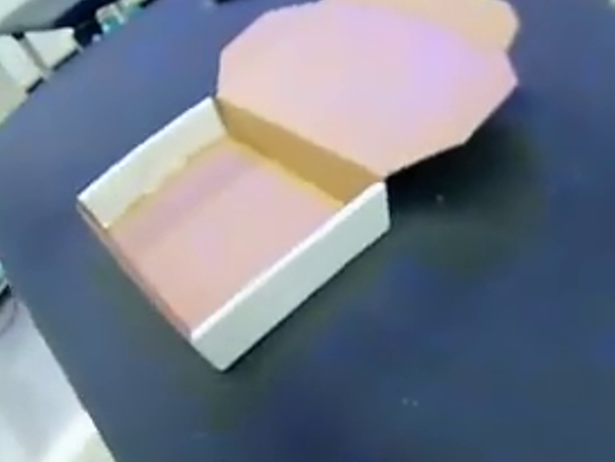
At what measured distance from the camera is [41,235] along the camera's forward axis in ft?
1.395

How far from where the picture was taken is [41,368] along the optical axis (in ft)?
4.321

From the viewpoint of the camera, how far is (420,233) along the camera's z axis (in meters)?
0.297

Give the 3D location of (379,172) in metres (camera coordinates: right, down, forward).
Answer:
(0.043, -0.036, 0.280)

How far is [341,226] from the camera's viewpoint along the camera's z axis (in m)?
0.272

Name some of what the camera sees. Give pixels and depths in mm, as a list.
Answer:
- box (284, 156): 356 mm

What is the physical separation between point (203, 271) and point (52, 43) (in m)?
3.398

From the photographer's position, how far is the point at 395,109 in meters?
0.298

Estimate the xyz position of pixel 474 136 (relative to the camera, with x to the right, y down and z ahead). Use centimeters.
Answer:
(12.6, -7.8, 34.5)

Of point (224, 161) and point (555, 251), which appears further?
point (224, 161)

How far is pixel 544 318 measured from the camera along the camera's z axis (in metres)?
0.239

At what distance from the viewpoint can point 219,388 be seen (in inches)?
10.38

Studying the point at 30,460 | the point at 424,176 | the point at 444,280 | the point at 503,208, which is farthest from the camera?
the point at 30,460

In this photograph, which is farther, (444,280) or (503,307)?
(444,280)

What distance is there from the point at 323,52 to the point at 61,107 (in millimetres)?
454

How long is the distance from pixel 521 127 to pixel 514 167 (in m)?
0.050

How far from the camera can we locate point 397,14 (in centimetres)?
35.7

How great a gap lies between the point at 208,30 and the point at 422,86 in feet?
1.394
